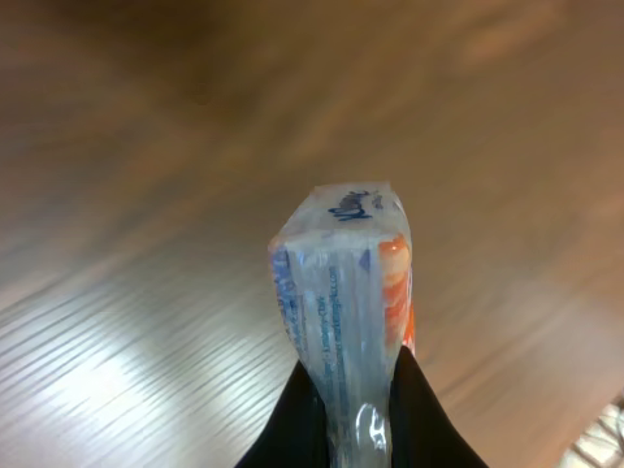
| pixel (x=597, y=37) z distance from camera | 28.5 centimetres. |
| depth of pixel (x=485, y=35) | 24.1 centimetres. |
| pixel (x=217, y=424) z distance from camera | 23.5 centimetres. |
